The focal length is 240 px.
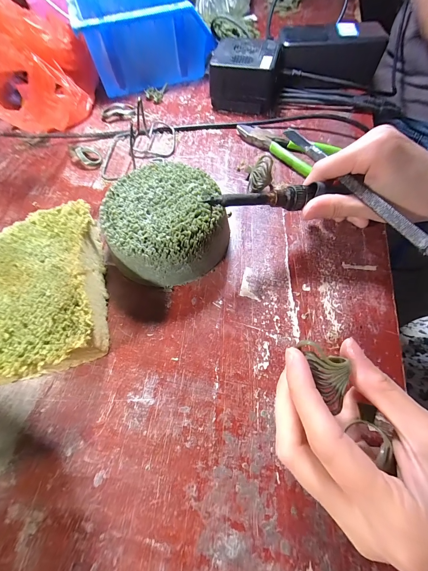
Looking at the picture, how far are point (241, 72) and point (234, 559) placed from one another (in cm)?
43.1

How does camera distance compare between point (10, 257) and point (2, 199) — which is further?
point (2, 199)

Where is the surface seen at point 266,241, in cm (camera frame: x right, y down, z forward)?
(5.0, -4.2, 23.0)

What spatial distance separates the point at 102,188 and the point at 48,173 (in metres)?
0.074

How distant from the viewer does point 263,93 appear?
0.300 m

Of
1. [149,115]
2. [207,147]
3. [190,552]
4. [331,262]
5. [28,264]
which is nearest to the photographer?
[190,552]

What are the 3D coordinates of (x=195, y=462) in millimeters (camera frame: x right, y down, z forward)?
(-12, 113, 155)

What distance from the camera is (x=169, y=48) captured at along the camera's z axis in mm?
319

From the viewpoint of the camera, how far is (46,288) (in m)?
0.166

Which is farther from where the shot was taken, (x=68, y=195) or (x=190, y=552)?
(x=68, y=195)

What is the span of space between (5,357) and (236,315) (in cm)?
15.5

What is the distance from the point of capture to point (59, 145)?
30.4cm

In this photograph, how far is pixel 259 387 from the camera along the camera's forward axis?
17.3 cm

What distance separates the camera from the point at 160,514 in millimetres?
144

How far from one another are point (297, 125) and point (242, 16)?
0.307 meters

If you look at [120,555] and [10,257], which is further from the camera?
[10,257]

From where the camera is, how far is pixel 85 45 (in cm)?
30.1

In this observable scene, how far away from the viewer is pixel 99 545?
0.456 ft

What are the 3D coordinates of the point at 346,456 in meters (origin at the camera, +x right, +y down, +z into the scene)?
(0.054, 0.071, 0.100)

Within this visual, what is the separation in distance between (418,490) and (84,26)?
1.556 feet

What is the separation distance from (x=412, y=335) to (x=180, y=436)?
0.336 metres

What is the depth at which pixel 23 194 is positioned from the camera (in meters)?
0.270

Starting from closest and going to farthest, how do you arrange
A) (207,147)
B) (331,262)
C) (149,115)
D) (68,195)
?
(331,262), (68,195), (207,147), (149,115)
